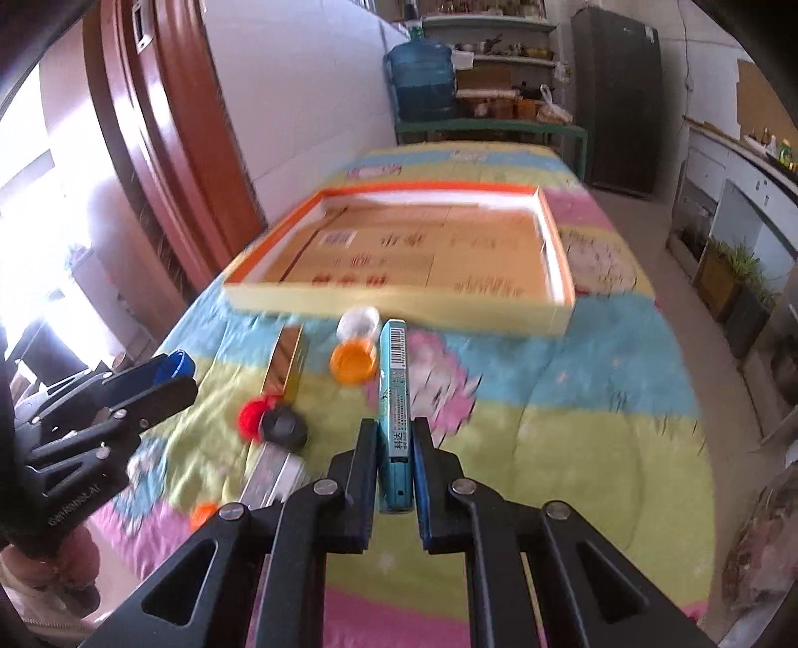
> right or left: where does the teal lighter have to go to get to the cartoon-print cloth seen at [588, 419]?
right
> Is the teal lighter under 3 cm wide? Write 1 for yes and 0 for no.
1
